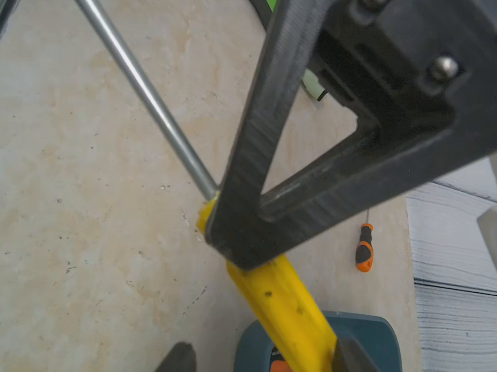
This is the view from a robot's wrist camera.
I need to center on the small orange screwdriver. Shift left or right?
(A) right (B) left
A
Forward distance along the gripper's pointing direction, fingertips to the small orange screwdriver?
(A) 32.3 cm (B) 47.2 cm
A
